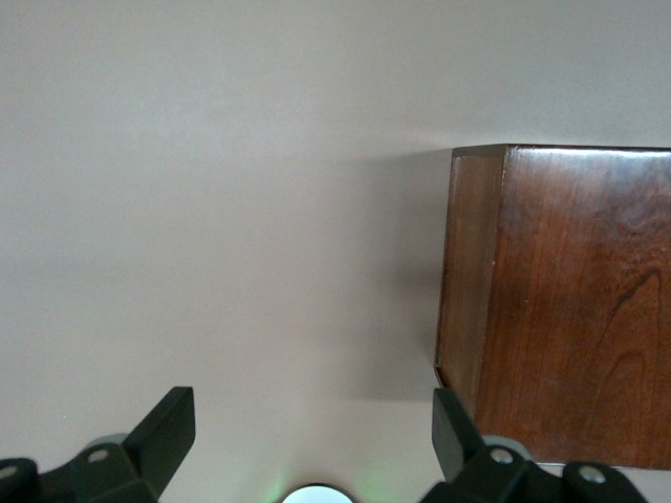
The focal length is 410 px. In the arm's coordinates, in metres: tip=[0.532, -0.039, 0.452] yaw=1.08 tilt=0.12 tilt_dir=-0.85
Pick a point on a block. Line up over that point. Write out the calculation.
Block: at (553, 348)
Where the gripper would land: (344, 237)
Offset right in the image ≈ 0.219 m
Offset up in the image ≈ -0.086 m
Image right, in the arm's axes = (cos(yaw), sin(yaw)) = (cos(1.08), sin(1.08)) = (0.471, 0.882)
Image up, in the arm's axes = (-sin(yaw), cos(yaw)) = (-0.882, 0.471)
Move = offset right · image right + offset up · image up = 0.219 · (0.471, 0.882) + (-0.086) · (-0.882, 0.471) = (0.179, 0.153) m
Target = tip + move = (0.532, -0.039) + (0.179, 0.153) = (0.711, 0.114) m
Length of the move = √(0.179² + 0.153²) = 0.235 m
Lined up to begin with (within 0.02 m)? 0.235 ≥ 0.02, so no
